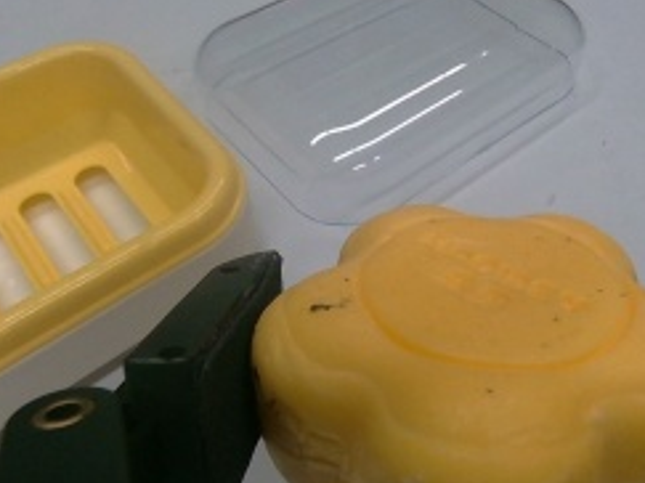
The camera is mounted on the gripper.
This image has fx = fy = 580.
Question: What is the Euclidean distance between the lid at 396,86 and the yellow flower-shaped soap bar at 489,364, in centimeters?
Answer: 18 centimeters

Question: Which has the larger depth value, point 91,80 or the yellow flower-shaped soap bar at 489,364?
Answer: point 91,80

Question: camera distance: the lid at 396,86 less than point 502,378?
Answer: nope

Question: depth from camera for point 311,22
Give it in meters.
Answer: 0.25 meters

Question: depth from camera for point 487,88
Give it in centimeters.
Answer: 22 centimeters

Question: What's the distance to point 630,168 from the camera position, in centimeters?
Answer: 19 centimeters

